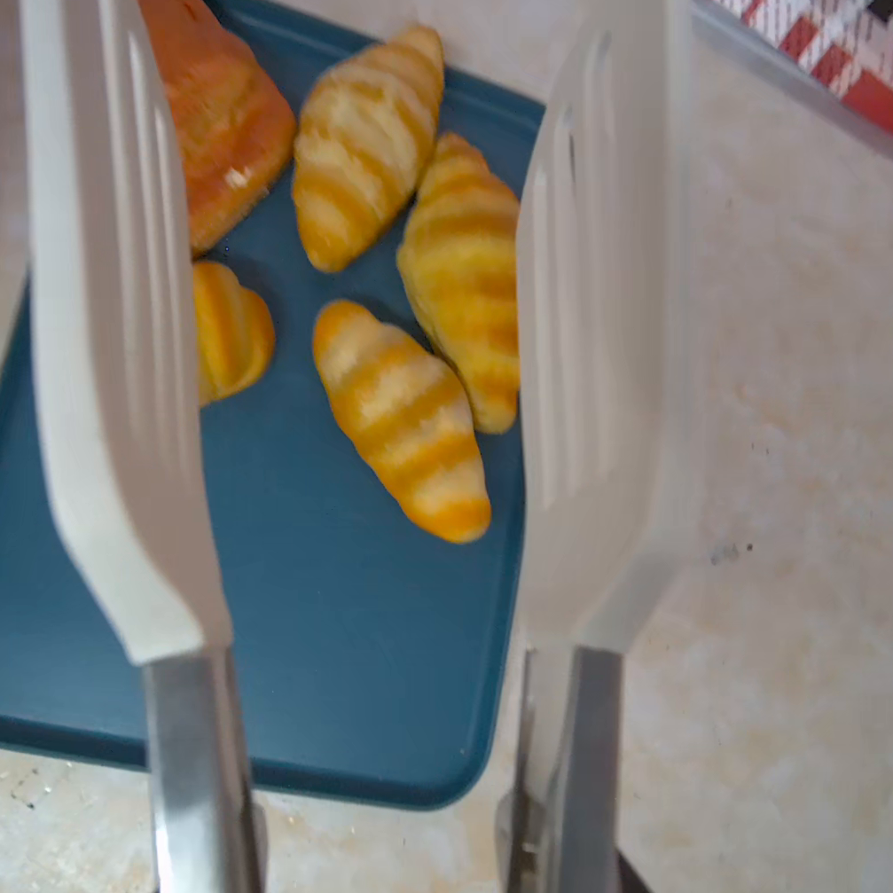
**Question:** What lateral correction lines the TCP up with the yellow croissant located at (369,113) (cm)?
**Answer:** Compared with the fingertips, the yellow croissant located at (369,113) sits off to the side by 0.6 centimetres left.

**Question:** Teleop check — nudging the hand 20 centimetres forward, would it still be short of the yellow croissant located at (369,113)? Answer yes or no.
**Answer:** Yes

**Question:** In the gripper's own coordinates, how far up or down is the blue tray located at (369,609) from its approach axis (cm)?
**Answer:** The gripper's vertical error to the blue tray located at (369,609), expressed in its own frame, is 9.7 centimetres down.

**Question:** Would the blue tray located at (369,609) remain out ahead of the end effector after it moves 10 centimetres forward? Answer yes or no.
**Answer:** Yes

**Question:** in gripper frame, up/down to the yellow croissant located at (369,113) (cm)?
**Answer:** For the arm to point straight at the yellow croissant located at (369,113), its up/down shift in the gripper's own frame is 11.6 centimetres up.

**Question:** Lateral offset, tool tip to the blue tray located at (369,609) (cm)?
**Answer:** The left/right gap between the gripper fingers and the blue tray located at (369,609) measures 0.7 centimetres left.

